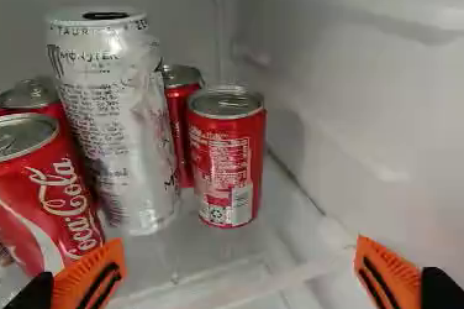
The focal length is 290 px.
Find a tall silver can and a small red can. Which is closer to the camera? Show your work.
Tall silver can: at (119, 119), depth ≈ 18.2 cm
Small red can: at (227, 160), depth ≈ 20.7 cm
Depths: 18.2 < 20.7
Closer to the camera: tall silver can
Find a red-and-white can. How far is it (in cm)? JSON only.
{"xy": [31, 189], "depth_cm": 16.0}
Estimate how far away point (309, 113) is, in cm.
25.4
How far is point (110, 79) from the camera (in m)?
0.17
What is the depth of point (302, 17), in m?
0.23
